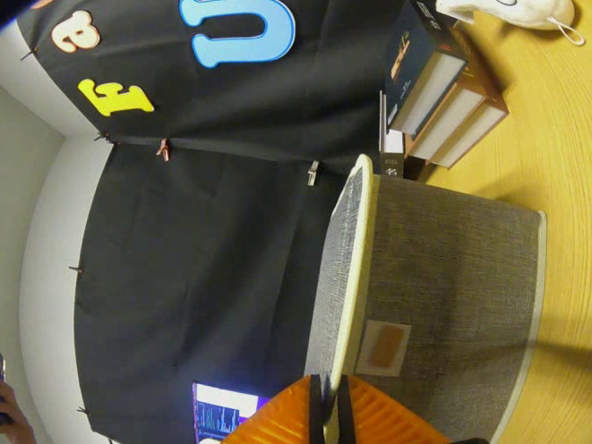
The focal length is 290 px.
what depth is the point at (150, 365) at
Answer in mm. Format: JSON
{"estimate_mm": 1037}
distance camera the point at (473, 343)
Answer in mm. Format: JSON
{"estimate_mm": 162}
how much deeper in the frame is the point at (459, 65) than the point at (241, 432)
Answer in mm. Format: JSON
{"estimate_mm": 141}
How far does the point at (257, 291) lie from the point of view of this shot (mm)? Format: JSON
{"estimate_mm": 1067}
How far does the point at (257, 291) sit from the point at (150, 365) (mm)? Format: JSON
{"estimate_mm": 659}
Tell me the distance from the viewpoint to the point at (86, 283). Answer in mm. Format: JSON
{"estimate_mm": 1209}
